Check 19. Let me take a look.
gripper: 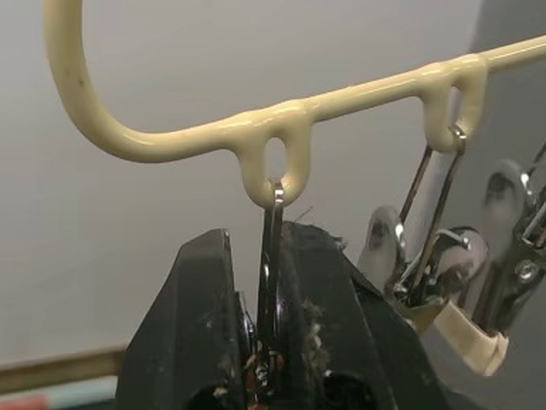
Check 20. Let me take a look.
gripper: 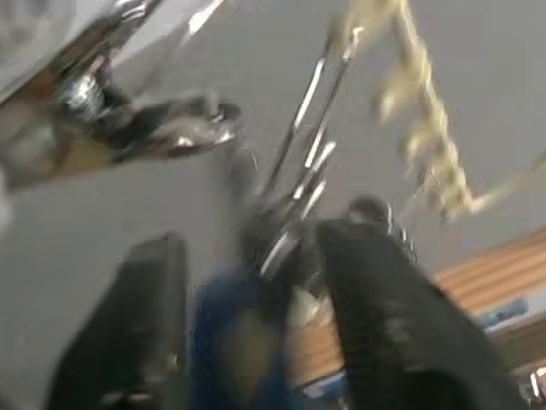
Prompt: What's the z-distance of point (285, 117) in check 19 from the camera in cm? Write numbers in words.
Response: ten centimetres

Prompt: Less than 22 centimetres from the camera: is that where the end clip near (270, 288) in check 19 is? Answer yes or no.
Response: yes

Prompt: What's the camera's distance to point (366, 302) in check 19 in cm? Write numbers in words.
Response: eight centimetres

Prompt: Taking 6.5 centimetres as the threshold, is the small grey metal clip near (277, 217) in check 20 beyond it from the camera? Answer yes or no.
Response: yes

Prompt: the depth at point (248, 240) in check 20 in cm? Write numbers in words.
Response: eleven centimetres

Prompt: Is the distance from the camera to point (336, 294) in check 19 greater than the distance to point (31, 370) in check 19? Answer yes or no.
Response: no

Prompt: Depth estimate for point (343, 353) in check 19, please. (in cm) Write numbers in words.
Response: seven centimetres

